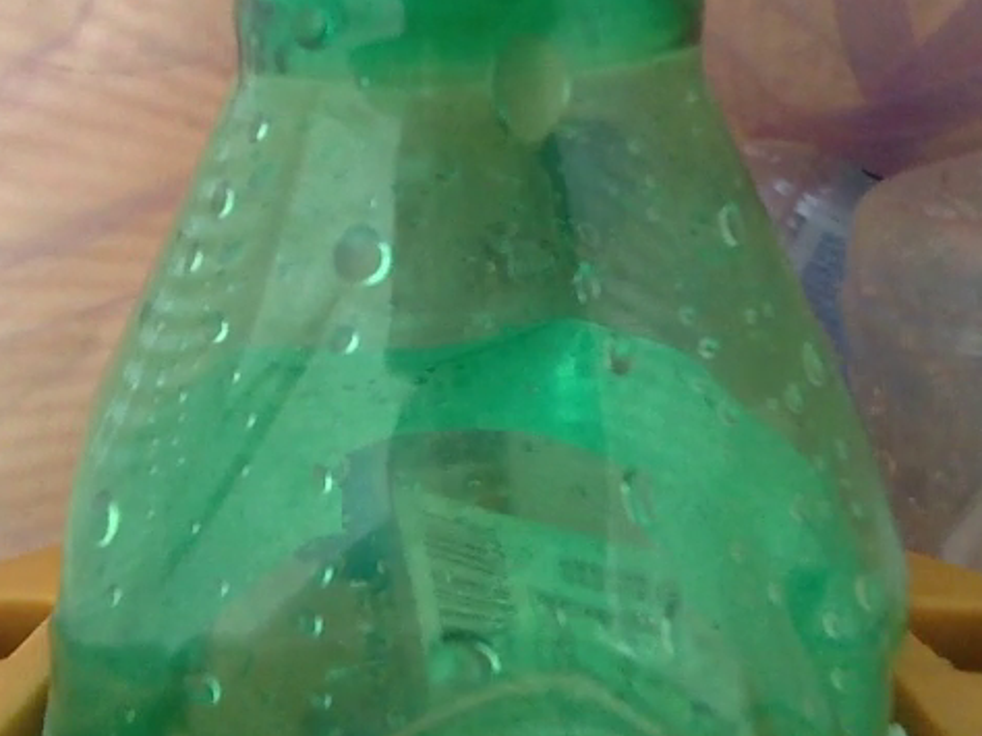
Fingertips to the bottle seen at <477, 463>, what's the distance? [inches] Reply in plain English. Straight-line range from the fingertips to the bottle seen at <477, 463>: 1.5 inches.
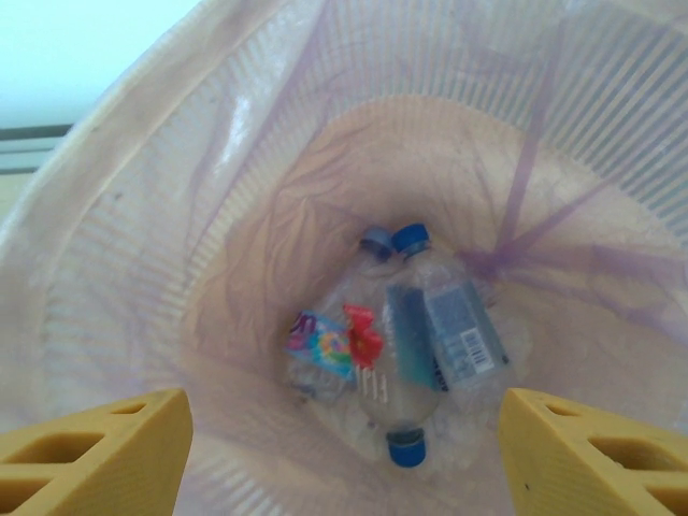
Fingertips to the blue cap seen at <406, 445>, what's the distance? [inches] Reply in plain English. Straight-line range from the fingertips to the blue cap seen at <406, 445>: 11.0 inches.
